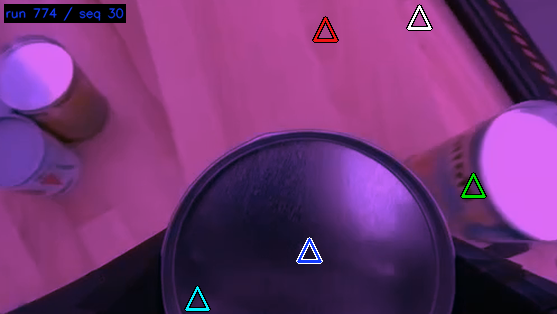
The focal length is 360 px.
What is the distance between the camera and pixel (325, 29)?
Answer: Roughly 28.3 centimetres.
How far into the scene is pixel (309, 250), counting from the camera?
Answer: 8.1 centimetres or so.
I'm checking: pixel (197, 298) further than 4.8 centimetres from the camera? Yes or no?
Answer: yes
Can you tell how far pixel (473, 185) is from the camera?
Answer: That's 17.1 centimetres.
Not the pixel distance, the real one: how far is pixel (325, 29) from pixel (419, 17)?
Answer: Just about 25.5 centimetres.
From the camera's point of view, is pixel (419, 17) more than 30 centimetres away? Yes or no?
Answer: yes
